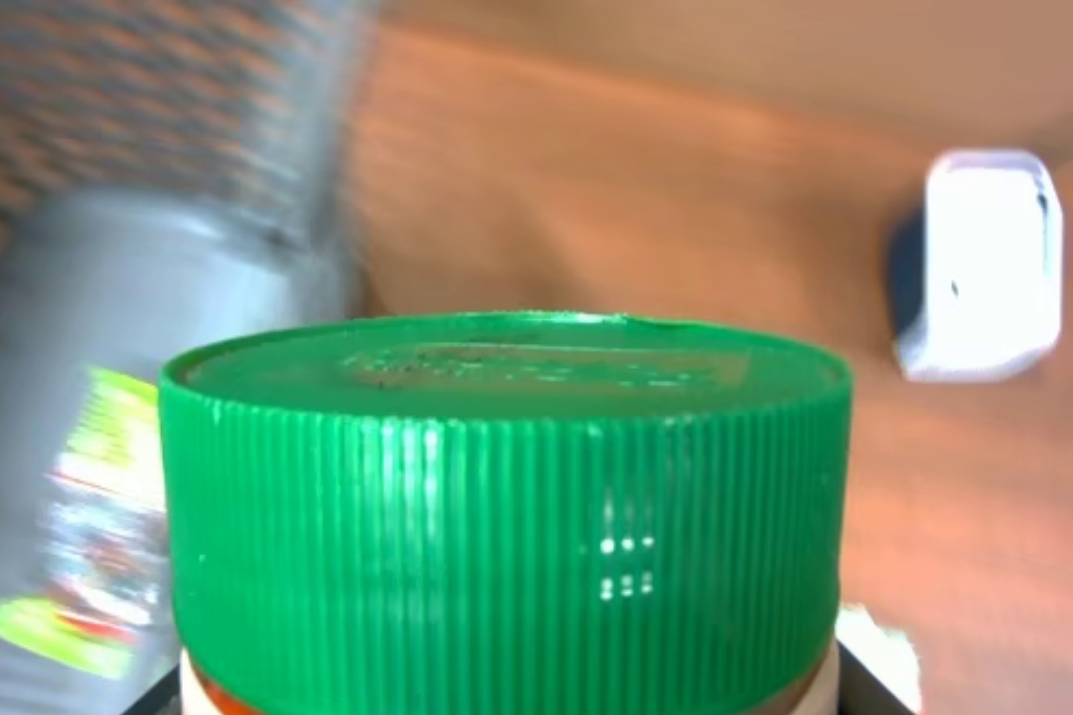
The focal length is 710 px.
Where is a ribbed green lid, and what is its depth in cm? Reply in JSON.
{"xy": [508, 521], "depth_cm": 5.1}
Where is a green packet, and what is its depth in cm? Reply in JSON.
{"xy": [81, 521], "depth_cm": 42.7}
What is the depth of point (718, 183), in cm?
55.8
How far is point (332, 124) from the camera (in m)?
0.546
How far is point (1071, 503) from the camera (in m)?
0.493
